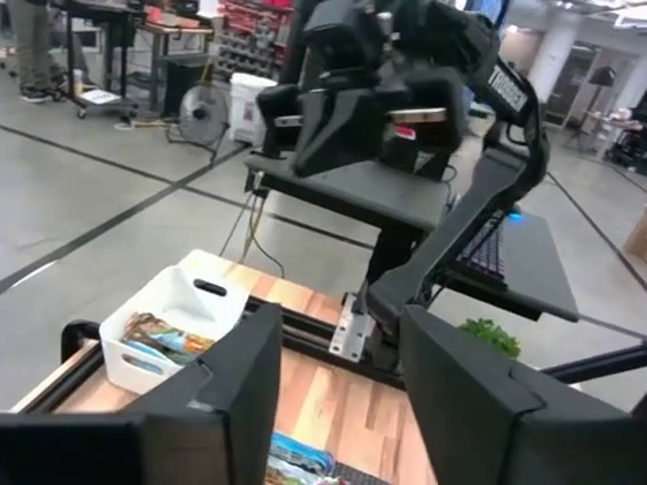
the surface at column 539, row 388 depth from viewpoint (m):
0.07
nearest pick (the surface at column 578, row 138, the surface at column 57, row 182):
surface at column 57, row 182
the surface at column 557, row 37 camera range (m):
4.87
nearer item, the surface at column 240, row 458 vs the surface at column 382, row 447:
surface at column 240, row 458
the surface at column 140, row 212 depth estimate (m):
2.66
3D dist the surface at column 382, row 447 to the surface at column 57, row 182 (m):
2.90
